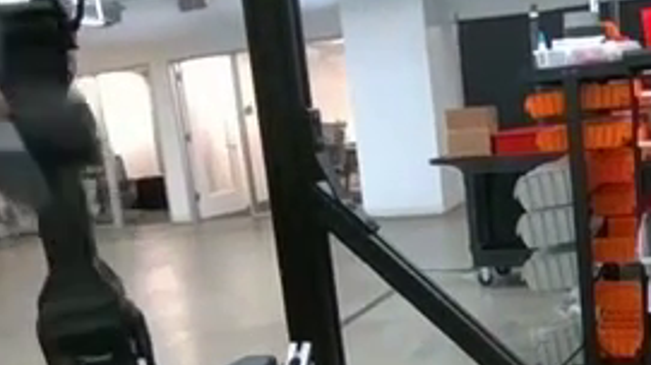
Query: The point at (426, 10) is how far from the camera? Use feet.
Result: 17.1ft.
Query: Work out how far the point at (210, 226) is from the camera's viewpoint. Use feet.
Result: 17.7ft.
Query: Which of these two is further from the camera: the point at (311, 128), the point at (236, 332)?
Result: The point at (236, 332).
